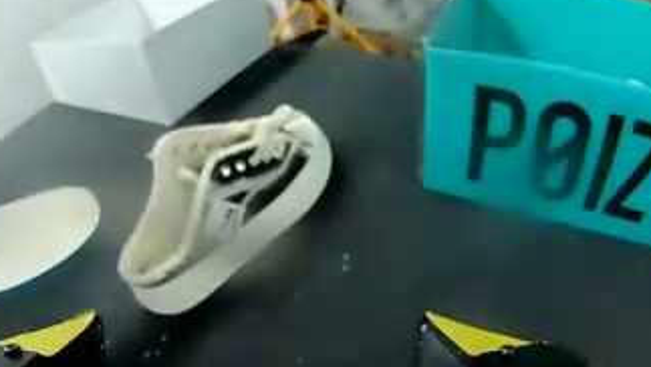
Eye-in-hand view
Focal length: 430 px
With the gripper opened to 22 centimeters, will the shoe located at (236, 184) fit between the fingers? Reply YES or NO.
YES

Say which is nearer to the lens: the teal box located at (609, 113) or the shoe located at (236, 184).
The teal box

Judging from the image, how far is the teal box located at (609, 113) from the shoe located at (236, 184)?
32.0 centimeters

